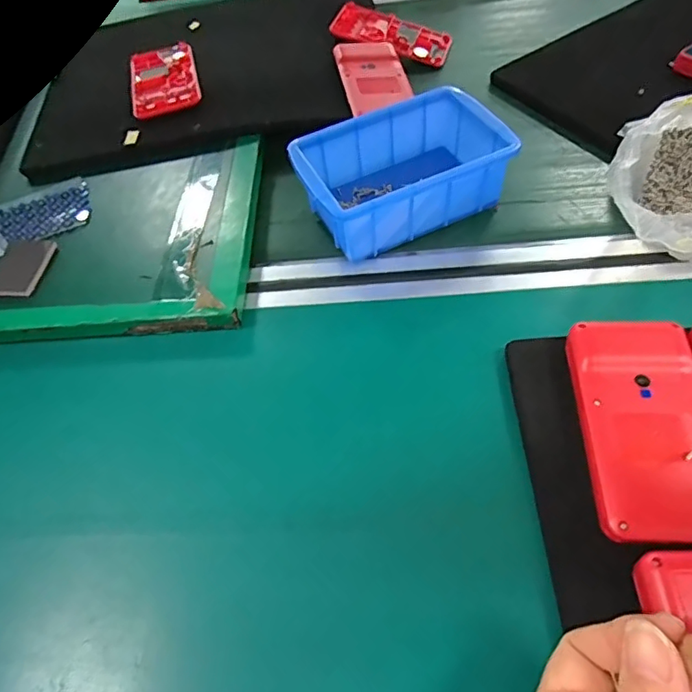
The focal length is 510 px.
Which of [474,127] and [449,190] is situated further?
[474,127]

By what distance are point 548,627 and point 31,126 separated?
0.571 metres

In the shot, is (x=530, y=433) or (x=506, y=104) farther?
(x=506, y=104)

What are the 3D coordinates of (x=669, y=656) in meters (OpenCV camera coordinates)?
(0.105, 0.101, 0.164)

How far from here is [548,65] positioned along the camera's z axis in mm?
590

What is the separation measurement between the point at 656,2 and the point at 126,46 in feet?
1.866

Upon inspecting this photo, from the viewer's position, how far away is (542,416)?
285 mm

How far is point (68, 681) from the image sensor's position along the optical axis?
0.810 feet

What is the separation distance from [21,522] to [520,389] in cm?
30.2

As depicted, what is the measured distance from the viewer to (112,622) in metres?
0.265

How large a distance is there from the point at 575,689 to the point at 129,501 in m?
0.246

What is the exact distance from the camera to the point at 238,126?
444mm

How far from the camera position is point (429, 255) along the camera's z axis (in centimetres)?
37.9

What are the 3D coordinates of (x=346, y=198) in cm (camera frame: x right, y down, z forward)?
(0.1, -11.9, 40.8)

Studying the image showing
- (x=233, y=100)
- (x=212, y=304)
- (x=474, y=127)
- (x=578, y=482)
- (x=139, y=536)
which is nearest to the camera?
(x=578, y=482)

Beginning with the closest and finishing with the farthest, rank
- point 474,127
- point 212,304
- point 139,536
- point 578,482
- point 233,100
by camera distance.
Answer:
point 578,482
point 139,536
point 212,304
point 474,127
point 233,100

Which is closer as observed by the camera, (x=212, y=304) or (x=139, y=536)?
(x=139, y=536)

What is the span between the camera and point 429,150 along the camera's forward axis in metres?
0.436

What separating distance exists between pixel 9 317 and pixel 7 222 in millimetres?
105

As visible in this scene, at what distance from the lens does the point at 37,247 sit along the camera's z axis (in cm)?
39.3

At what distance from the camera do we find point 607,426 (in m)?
0.262

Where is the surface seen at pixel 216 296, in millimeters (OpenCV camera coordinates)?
(-88, -34, 347)

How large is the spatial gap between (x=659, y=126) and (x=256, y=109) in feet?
1.054
